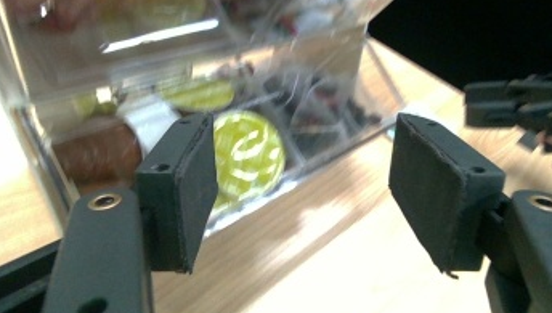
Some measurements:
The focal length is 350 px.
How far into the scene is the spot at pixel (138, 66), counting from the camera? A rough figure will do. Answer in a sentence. Its depth is about 18 centimeters.
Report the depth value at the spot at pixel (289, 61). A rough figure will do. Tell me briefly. Roughly 30 centimeters.
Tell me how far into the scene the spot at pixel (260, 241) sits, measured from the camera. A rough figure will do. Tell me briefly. Close to 28 centimeters.
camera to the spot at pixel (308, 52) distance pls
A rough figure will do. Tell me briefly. Somewhere near 30 centimeters.
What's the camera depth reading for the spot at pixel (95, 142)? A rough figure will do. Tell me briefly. 20 centimeters, roughly.
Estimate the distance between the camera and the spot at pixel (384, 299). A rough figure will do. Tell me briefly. Around 26 centimeters.
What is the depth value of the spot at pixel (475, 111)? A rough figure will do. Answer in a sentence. I'd say 32 centimeters.
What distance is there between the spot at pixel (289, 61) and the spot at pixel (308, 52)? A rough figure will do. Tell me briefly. roughly 2 centimeters
